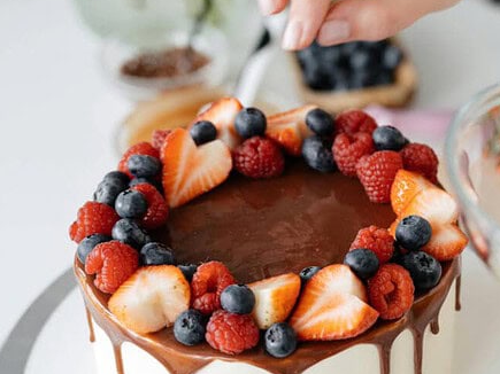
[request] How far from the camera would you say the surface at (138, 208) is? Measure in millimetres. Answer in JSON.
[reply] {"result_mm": 640}
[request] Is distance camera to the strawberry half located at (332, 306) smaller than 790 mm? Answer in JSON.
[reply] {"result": true}
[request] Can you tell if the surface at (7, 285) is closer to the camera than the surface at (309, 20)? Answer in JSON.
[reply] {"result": false}
